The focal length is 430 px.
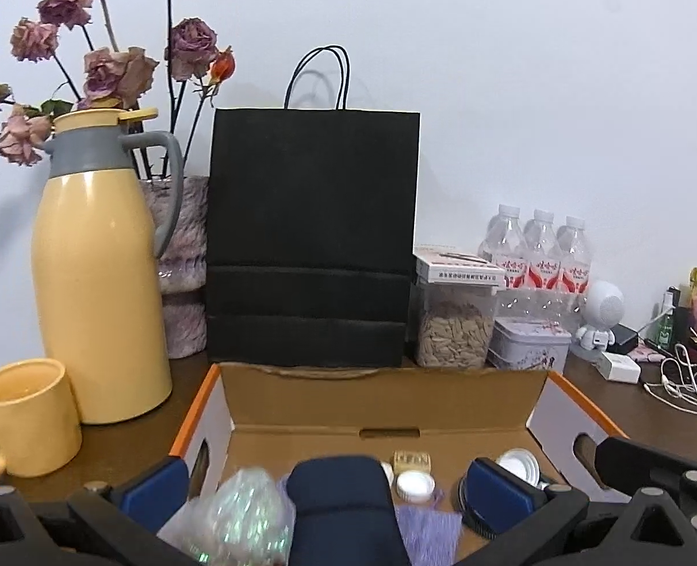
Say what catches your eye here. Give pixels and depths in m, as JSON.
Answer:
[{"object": "cardboard box", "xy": [380, 405], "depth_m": 0.385}, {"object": "navy case", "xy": [343, 505], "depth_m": 0.244}, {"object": "iridescent bag", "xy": [242, 526], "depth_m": 0.193}]

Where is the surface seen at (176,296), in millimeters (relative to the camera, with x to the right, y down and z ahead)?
(-221, 12, 520)

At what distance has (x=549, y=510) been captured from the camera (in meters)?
0.076

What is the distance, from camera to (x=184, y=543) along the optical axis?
19.0cm

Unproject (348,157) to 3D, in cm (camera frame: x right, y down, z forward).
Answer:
(0.1, -15.2, 49.9)

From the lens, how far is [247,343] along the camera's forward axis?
1.750ft

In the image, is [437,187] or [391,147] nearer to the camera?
[391,147]

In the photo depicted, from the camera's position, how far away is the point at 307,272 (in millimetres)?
523

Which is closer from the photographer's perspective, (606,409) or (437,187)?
(606,409)

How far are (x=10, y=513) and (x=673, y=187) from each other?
37.28 inches

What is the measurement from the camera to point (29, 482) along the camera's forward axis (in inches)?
10.27

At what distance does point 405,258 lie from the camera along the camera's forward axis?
20.46 inches

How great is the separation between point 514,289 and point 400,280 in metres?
0.204

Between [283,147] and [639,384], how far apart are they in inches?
24.08

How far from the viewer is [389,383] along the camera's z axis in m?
0.380

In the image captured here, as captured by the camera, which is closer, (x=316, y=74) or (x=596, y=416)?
(x=596, y=416)

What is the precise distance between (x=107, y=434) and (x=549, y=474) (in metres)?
0.423

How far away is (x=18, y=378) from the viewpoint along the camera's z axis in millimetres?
316
